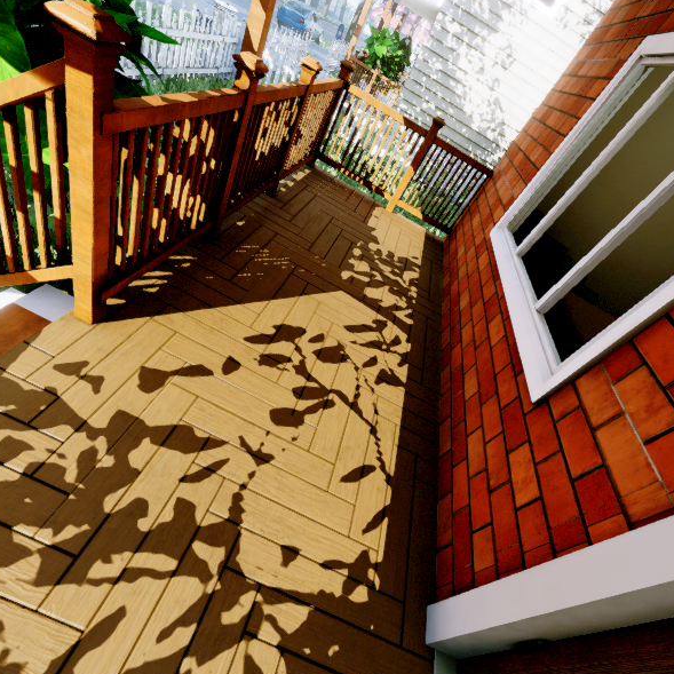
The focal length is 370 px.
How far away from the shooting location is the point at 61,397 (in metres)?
1.42

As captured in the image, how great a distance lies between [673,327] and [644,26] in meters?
2.52

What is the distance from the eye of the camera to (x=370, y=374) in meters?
2.30

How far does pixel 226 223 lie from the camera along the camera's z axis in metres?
2.78

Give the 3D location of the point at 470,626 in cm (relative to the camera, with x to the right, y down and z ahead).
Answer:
(45, 98, 122)

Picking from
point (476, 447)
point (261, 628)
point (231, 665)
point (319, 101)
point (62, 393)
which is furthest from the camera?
point (319, 101)

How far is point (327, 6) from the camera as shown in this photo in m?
47.0

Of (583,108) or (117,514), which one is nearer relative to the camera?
(117,514)

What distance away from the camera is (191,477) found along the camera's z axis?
4.67 ft

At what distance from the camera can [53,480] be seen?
4.03 feet

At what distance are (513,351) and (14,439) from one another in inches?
84.7

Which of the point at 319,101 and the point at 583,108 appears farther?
the point at 319,101

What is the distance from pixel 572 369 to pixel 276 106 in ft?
7.99

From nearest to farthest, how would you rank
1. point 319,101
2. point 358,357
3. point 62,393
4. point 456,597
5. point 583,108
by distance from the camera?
point 456,597 → point 62,393 → point 358,357 → point 583,108 → point 319,101

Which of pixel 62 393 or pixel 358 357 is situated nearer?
pixel 62 393

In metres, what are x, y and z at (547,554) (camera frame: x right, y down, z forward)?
(0.66, 0.68, 1.14)

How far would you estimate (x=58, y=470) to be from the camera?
125 centimetres

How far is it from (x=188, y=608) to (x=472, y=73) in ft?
41.3

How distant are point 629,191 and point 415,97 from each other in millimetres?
8623

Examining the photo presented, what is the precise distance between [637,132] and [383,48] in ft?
35.1

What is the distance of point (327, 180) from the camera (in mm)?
4366

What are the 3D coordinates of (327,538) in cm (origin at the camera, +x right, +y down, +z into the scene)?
(-4, 83, 149)

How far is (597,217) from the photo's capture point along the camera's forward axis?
4.08 metres
